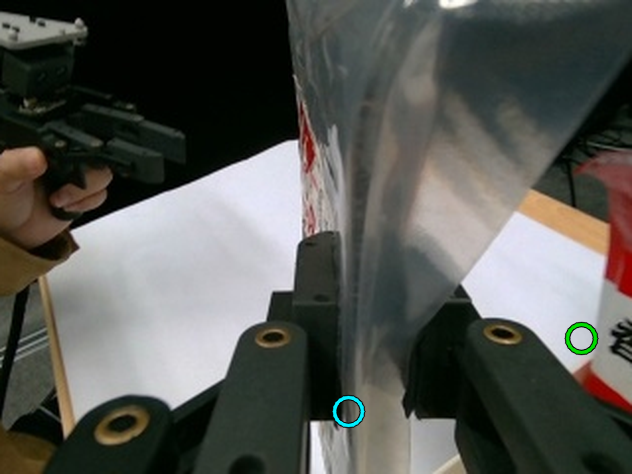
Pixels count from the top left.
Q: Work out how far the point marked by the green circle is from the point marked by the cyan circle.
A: About 36.9 cm
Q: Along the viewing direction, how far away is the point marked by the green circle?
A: About 36.7 cm
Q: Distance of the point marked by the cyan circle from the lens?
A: About 8.1 cm
